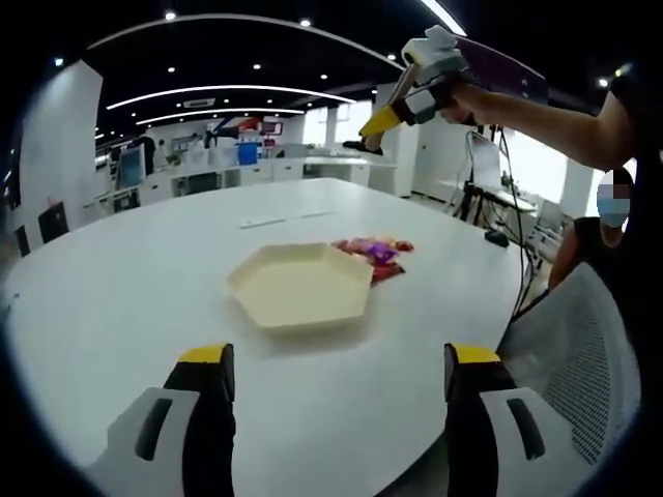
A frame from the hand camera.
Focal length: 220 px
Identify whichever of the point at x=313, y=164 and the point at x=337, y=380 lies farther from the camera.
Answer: The point at x=313, y=164, by depth.
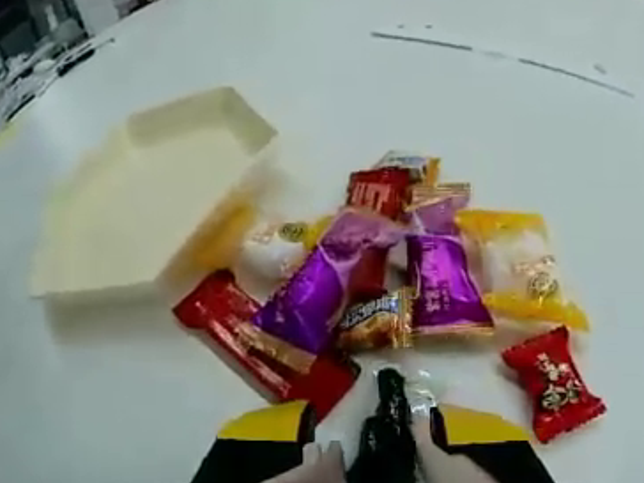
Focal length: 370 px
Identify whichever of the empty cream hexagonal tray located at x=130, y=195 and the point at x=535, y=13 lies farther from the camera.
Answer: The point at x=535, y=13, by depth.
